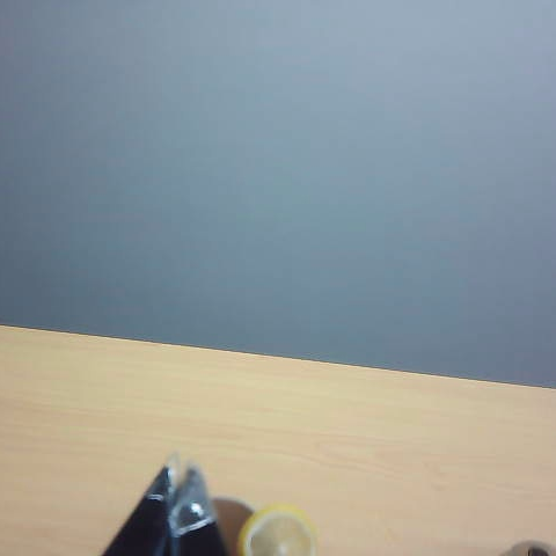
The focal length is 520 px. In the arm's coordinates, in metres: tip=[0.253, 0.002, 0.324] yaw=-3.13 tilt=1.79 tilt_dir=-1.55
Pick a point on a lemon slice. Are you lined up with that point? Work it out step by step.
Lemon slice: pixel (278, 535)
Where the gripper would land if it went straight down: below the picture
Offset right in the picture ≈ 0.051 m
Offset up in the picture ≈ 0.196 m
Picture right, in the arm's axes = (cos(yaw), sin(yaw)) = (cos(-3.13), sin(-3.13)) = (-1.000, -0.012)
Picture up, in the arm's axes = (-sin(yaw), cos(yaw)) = (0.012, -1.000)
Move = offset right × picture right + offset up × picture up = 0.051 × (-1.000, -0.012) + 0.196 × (0.012, -1.000) = (-0.049, -0.197) m
Target = tip + move = (0.253, 0.002) + (-0.049, -0.197) = (0.204, -0.195) m
Distance to move = √((-0.049)² + (-0.197)²) = 0.203 m
Lined up (within 0.02 m)? 0.203 ≥ 0.02, so no
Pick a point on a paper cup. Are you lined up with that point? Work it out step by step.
Paper cup: pixel (229, 513)
Where the gripper would land if it went straight down: below the picture
Offset right in the picture ≈ 0.021 m
Offset up in the picture ≈ 0.231 m
Picture right, in the arm's axes = (cos(yaw), sin(yaw)) = (cos(-3.13), sin(-3.13)) = (-1.000, -0.012)
Picture up, in the arm's axes = (-sin(yaw), cos(yaw)) = (0.012, -1.000)
Move = offset right × picture right + offset up × picture up = 0.021 × (-1.000, -0.012) + 0.231 × (0.012, -1.000) = (-0.018, -0.231) m
Target = tip + move = (0.253, 0.002) + (-0.018, -0.231) = (0.235, -0.229) m
Distance to move = √((-0.018)² + (-0.231)²) = 0.232 m
Lined up (within 0.02 m)? 0.232 ≥ 0.02, so no
